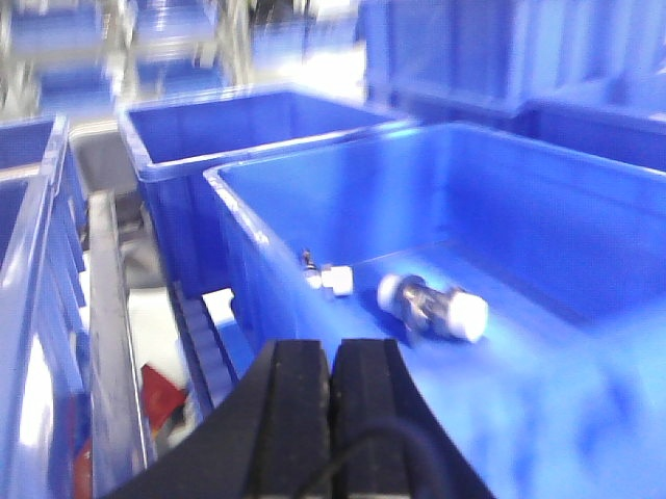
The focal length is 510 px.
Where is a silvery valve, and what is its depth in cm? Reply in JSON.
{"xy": [433, 306], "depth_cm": 47.6}
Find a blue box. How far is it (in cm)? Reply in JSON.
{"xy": [583, 217], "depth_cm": 47.5}
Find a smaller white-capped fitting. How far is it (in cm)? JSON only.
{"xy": [330, 279], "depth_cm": 56.0}
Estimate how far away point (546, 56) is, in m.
0.710
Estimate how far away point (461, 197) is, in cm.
63.3
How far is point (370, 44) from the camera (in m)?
0.964
